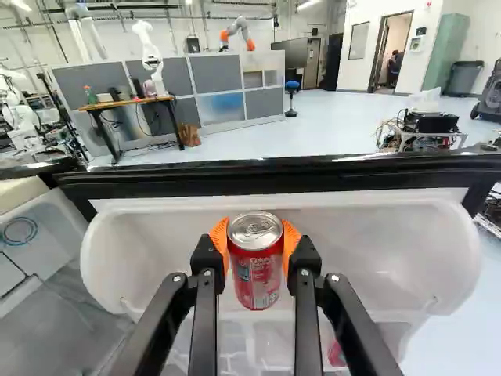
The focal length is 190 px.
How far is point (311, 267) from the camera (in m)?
0.134
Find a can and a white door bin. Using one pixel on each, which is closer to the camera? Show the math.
Can: pixel (256, 231), depth ≈ 17.6 cm
White door bin: pixel (404, 246), depth ≈ 22.0 cm
Comparison: 17.6 < 22.0
Closer to the camera: can
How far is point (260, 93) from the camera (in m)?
3.541
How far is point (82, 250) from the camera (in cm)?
18.4
